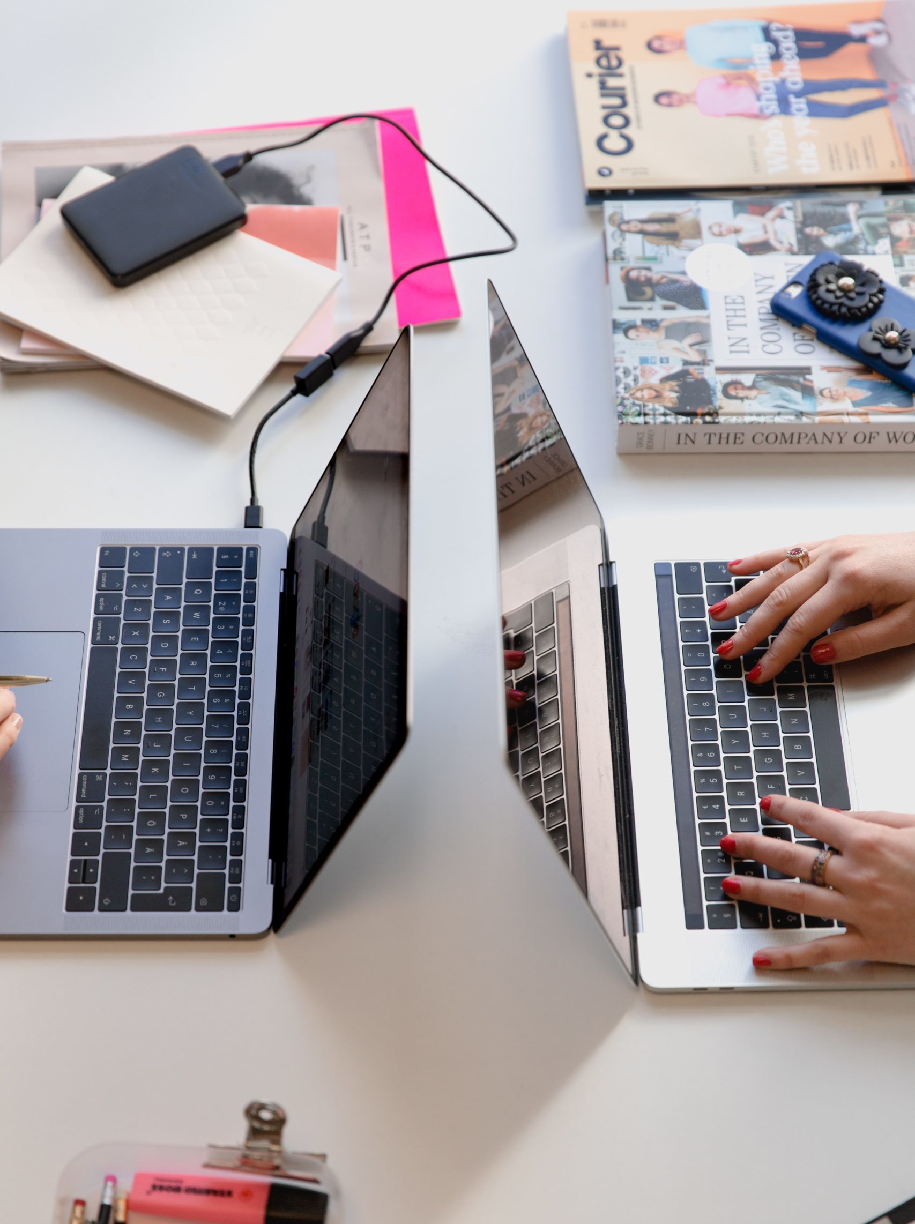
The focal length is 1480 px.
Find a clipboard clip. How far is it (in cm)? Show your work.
Location: (267, 1148)
Opposite edges: (211, 1143), (325, 1163)
Size in pixels = sqrt((325 - 211)^2 + (1163 - 1143)^2) = 116 px
Actual size: about 6.1 cm
Distance = focal length * actual size / size in pixels = 1480 * 6.1 / 116 = 77.8 cm
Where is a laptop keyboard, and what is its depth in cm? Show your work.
Location: (166, 732)
Opposite edges: (148, 912), (181, 549)
Size in pixels = sqrt((181 - 148)^2 + (912 - 549)^2) = 364 px
Actual size: about 23.2 cm
Distance = focal length * actual size / size in pixels = 1480 * 23.2 / 364 = 94.3 cm
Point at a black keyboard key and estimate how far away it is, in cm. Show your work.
Location: (98, 708)
Opposite edges: (83, 797), (104, 647)
Size in pixels = sqrt((104 - 83)^2 + (797 - 647)^2) = 151 px
Actual size: about 9.7 cm
Distance = focal length * actual size / size in pixels = 1480 * 9.7 / 151 = 95.1 cm
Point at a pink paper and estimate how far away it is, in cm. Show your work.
Location: (407, 223)
Opposite edges: (377, 113), (444, 318)
Size in pixels = sqrt((444 - 377)^2 + (318 - 113)^2) = 216 px
Actual size: about 16.6 cm
Distance = focal length * actual size / size in pixels = 1480 * 16.6 / 216 = 113.7 cm
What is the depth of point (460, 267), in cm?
112.1
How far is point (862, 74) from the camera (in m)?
1.165
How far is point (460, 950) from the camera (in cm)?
88.4
